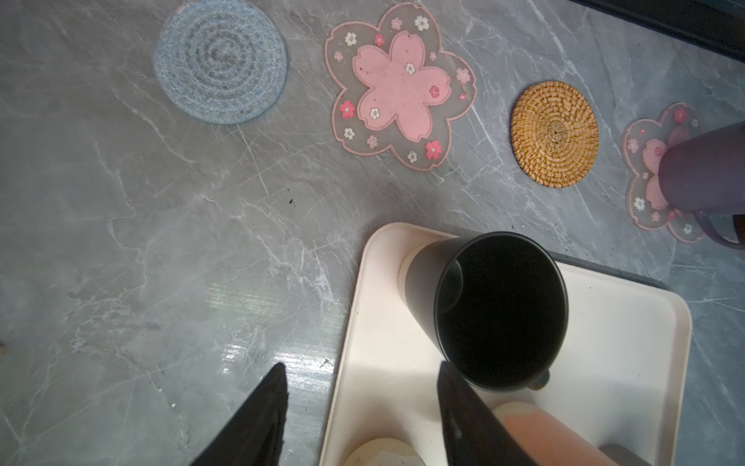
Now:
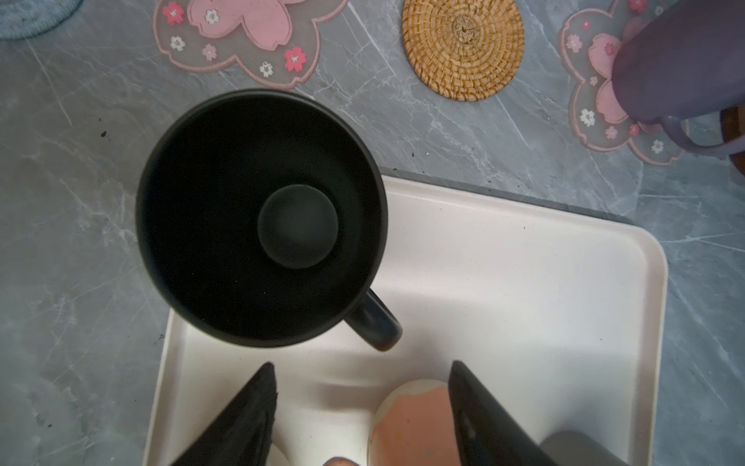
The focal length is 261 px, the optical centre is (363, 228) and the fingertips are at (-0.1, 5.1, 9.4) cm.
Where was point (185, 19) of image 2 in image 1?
[355, 115]
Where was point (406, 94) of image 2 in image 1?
[510, 179]
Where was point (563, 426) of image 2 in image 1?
[609, 440]
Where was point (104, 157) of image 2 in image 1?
[290, 220]
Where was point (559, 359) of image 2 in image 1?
[608, 389]
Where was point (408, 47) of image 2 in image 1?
[516, 145]
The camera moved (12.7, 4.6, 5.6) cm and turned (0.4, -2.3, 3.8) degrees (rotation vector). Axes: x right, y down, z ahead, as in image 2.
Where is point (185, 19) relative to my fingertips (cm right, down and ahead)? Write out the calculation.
Match in image 1: (355, 115)
Lens distortion: small
Corrected for the turn = (355, 115) rotated by (-0.4, 2.3, -3.8) degrees = (358, 118)
Shift in x = 358 - 185 = 173 px
Pixels from centre = 358 - 363 = -5 px
Depth = (focal length * move right - pixels from centre * move ahead) / shift = (261 * 12.7 - (-5) * 5.6) / 173 = (3314.7 - (-28)) / 173 = 3342.7 / 173 = 19.3 cm
Right of the camera ≈ -13.2 cm
Down from the camera ≈ -14.4 cm
Offset = (right, down, depth) - fingertips = (-13.2, -14.4, 19.3) - (-0.1, 5.1, 9.4) = (-13.1, -19.5, 9.9) cm
Would closing now pinch that exact spot? no
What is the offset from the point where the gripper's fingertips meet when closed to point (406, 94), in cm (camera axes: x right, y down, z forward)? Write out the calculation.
Match in image 1: (510, 179)
Lens distortion: small
Corrected for the turn = (510, 179) rotated by (-0.4, 2.3, -3.8) degrees = (520, 170)
Shift in x = 520 - 406 = 114 px
Pixels from centre = 520 - 363 = 157 px
Depth = (focal length * move right - pixels from centre * move ahead) / shift = (261 * 12.7 - 157 * 5.6) / 114 = (3314.7 - 879.2) / 114 = 2435.5 / 114 = 21.4 cm
Right of the camera ≈ 3.5 cm
Down from the camera ≈ -10.2 cm
Offset = (right, down, depth) - fingertips = (3.5, -10.2, 21.4) - (-0.1, 5.1, 9.4) = (3.6, -15.3, 12.0) cm
Would closing now pinch that exact spot? no
